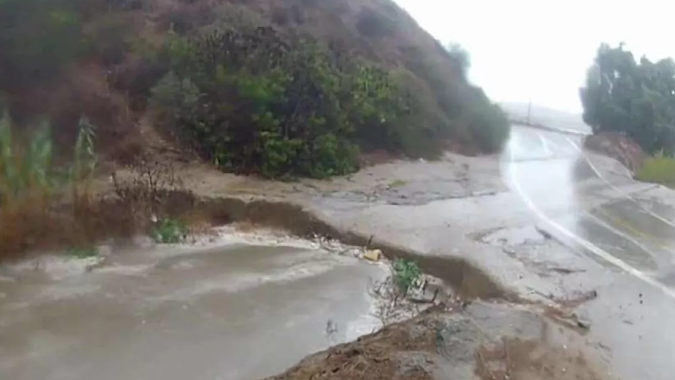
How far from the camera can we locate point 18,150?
8.45 metres

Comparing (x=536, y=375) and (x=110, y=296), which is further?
(x=110, y=296)

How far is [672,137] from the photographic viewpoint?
2404 centimetres

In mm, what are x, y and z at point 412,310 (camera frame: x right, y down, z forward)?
(799, 1280, 7064)

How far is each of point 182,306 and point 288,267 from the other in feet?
5.95

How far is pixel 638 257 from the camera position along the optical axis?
8565mm

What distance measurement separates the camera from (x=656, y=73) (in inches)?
983

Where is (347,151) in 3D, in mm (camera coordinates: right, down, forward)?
(217, -807, 14149)

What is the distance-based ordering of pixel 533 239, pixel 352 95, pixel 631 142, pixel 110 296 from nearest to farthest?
pixel 110 296 → pixel 533 239 → pixel 352 95 → pixel 631 142

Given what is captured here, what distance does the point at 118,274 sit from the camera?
758 cm

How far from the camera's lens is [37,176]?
26.6ft

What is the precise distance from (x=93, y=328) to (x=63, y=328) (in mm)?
268

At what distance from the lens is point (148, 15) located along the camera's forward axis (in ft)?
52.9

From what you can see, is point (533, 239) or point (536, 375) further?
point (533, 239)

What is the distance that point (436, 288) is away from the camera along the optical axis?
7.74m

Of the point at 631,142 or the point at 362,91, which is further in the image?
the point at 631,142

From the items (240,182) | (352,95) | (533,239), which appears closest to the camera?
(533,239)

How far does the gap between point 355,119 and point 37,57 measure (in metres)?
6.65

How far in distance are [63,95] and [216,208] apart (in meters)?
4.48

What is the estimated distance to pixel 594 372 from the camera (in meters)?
4.80

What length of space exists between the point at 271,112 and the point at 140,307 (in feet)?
22.4

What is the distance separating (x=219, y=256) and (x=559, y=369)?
4921 mm

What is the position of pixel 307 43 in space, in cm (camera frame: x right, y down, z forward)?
(-67, -329, 1501)
